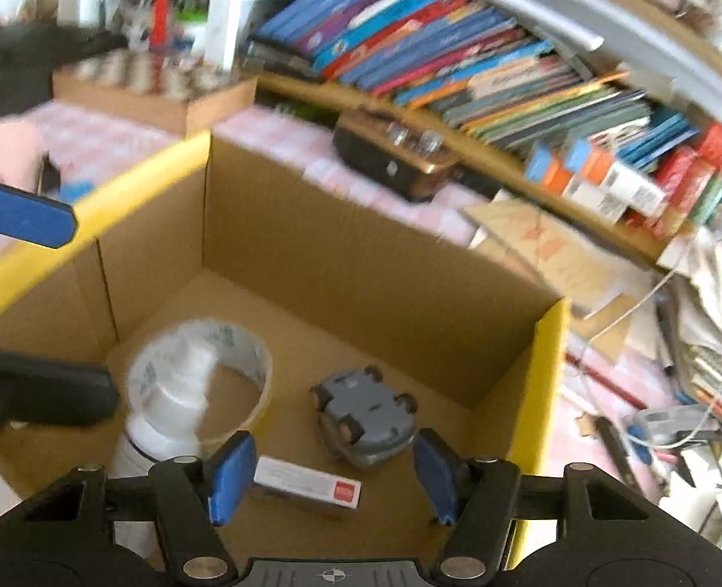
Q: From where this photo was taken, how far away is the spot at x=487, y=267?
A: Estimated at 22.7 cm.
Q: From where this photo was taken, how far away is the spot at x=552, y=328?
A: Estimated at 20.6 cm.
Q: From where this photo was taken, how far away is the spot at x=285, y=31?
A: Estimated at 56.8 cm.
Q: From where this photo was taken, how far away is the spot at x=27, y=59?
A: Estimated at 50.1 cm.
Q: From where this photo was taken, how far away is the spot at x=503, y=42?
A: Estimated at 48.3 cm.
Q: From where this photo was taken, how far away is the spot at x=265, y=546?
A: Estimated at 19.7 cm.
